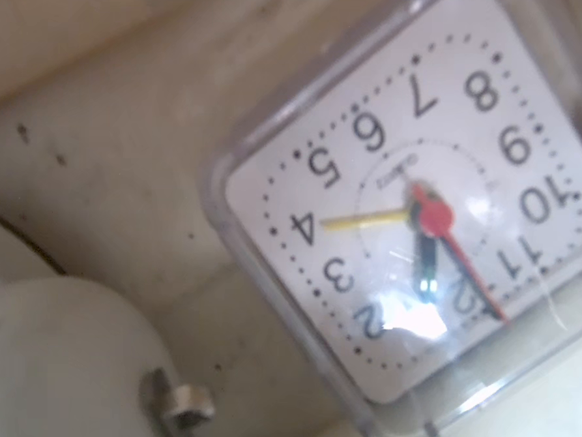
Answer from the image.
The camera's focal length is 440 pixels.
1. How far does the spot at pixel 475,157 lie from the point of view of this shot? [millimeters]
88 mm
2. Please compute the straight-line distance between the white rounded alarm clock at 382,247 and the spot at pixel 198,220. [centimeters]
4.0 cm
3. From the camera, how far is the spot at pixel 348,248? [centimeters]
9.4 cm
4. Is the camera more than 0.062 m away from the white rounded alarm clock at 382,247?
yes
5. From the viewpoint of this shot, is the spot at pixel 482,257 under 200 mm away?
yes
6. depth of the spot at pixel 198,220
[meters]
0.096 m
